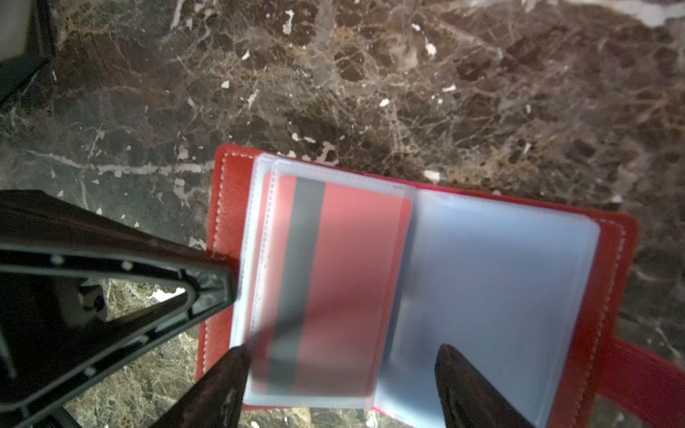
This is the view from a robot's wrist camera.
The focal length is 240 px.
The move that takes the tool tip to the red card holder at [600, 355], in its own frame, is 9.3 centimeters right, 1.0 centimeters up and 0.7 centimeters back.
